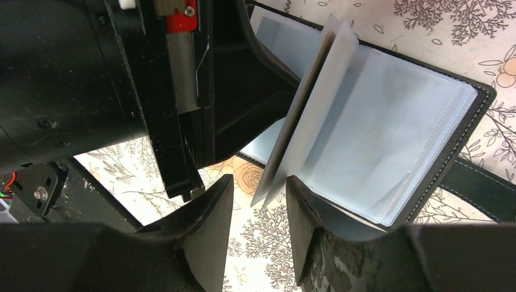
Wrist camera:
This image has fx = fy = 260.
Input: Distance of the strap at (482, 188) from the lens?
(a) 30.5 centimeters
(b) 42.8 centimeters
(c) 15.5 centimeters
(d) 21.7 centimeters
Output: c
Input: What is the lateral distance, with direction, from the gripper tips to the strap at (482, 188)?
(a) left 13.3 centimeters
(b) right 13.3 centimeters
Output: b
